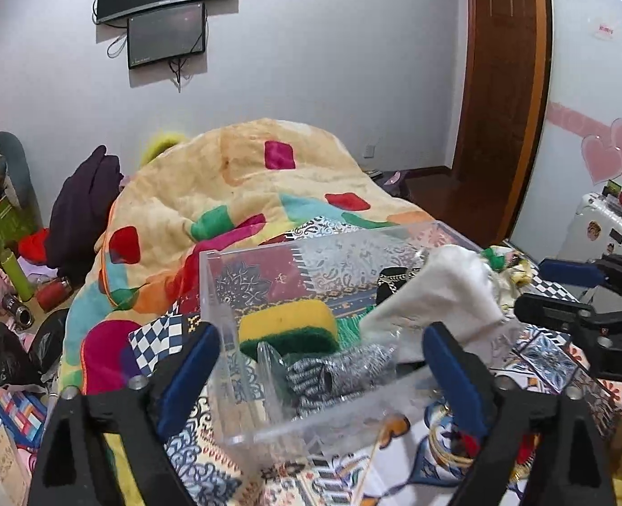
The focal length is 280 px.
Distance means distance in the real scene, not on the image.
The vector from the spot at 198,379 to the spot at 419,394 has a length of 12.9 centimetres.
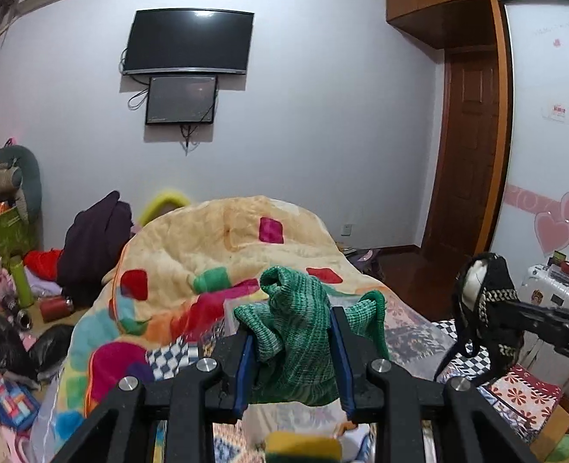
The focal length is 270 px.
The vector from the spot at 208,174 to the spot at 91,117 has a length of 86.0 centimetres.
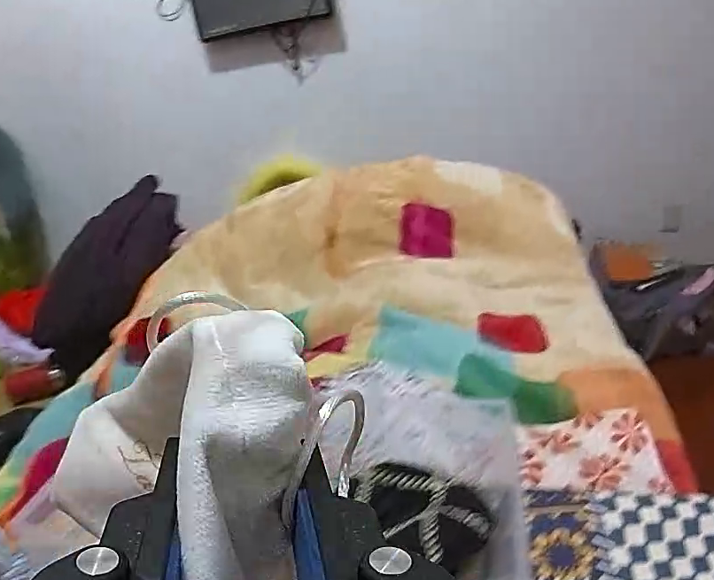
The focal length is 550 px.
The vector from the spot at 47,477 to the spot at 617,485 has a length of 59.7 centimetres.
